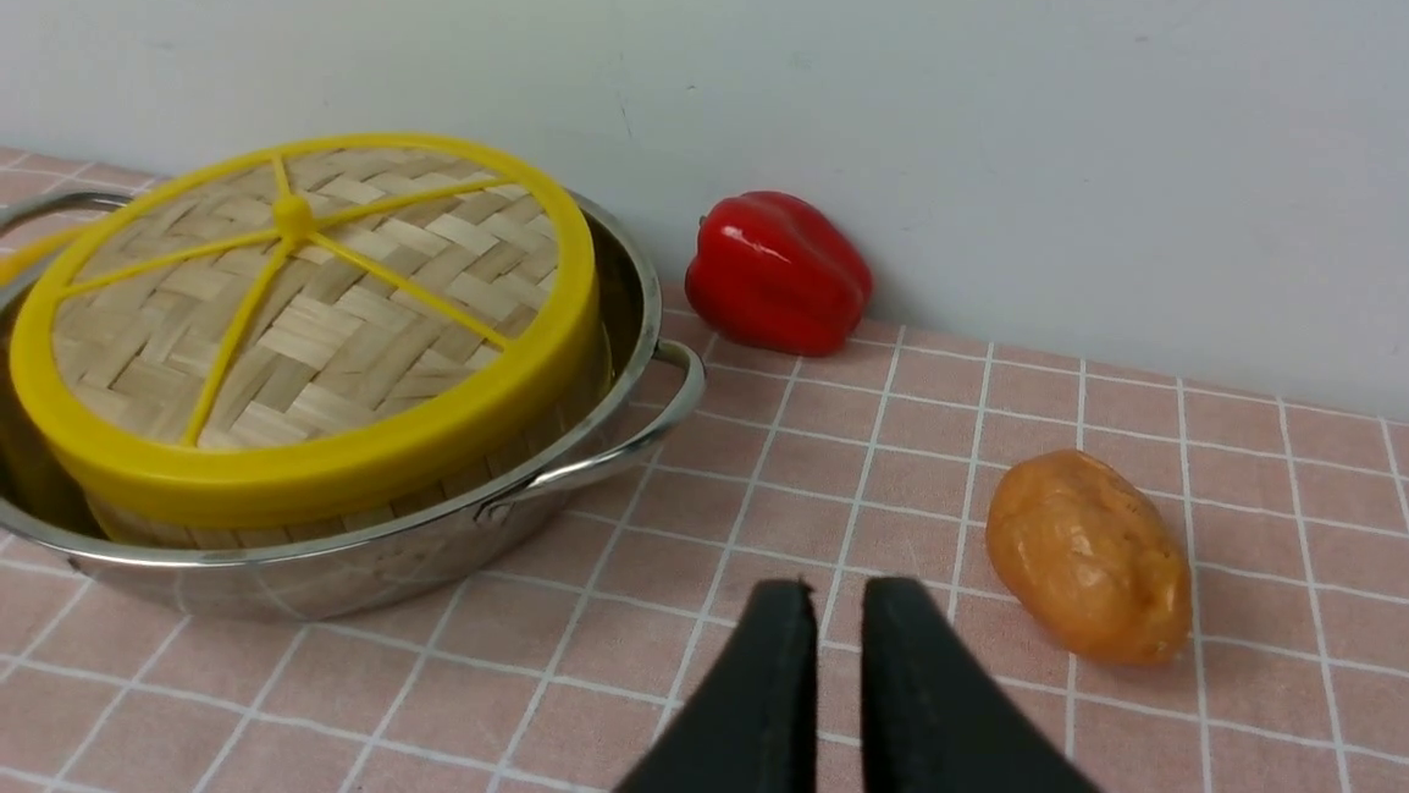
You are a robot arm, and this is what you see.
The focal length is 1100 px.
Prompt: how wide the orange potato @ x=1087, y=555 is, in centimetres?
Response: 6.1 centimetres

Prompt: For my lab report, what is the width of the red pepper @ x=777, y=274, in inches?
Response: 3.6 inches

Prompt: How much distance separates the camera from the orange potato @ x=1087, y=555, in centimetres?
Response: 39.4 centimetres

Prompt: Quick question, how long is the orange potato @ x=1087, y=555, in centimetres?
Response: 9.1 centimetres

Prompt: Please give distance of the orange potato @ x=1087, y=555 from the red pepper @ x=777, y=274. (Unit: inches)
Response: 8.3 inches

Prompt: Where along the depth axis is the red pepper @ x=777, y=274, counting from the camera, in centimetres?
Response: 53.2 centimetres

